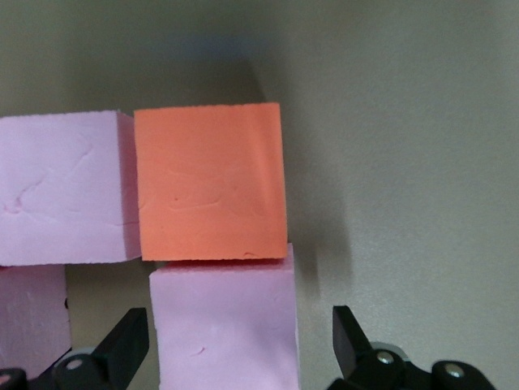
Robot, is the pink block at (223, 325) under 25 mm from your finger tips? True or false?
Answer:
false
